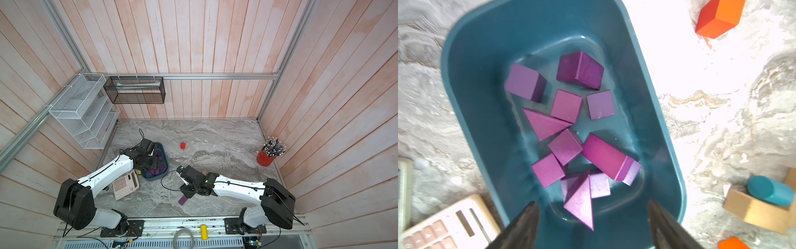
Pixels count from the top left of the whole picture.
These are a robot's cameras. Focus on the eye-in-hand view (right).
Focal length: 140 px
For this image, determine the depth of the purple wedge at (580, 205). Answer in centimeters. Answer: 14.3 centimeters.
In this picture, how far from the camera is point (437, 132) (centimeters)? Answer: 17.8 centimeters.
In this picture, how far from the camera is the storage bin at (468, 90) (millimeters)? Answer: 128 millimeters.
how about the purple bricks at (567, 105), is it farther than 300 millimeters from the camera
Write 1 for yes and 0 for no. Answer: 0
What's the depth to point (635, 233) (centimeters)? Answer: 15.4 centimeters.
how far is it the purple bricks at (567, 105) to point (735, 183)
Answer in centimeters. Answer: 25.6 centimeters.
